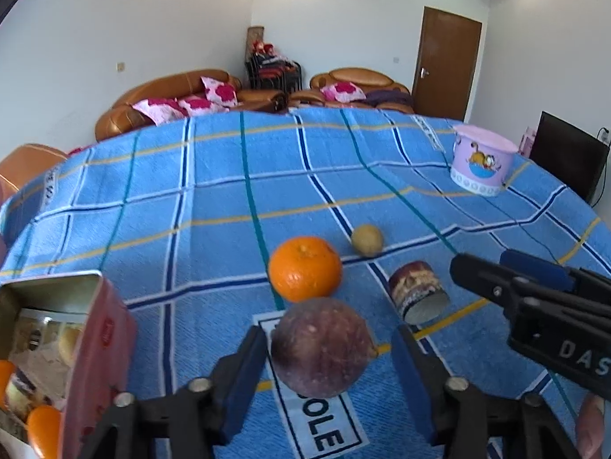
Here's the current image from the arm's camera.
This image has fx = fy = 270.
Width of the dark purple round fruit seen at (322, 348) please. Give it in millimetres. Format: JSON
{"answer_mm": 44}

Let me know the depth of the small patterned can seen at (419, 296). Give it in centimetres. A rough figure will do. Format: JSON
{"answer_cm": 15}

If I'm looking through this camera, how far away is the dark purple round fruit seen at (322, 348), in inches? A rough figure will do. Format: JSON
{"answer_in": 4}

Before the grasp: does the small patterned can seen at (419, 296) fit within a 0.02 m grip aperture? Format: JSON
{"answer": false}

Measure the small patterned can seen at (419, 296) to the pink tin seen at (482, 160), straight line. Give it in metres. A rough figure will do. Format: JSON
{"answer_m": 0.27}

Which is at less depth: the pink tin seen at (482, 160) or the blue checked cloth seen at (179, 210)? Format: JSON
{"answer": "blue checked cloth"}

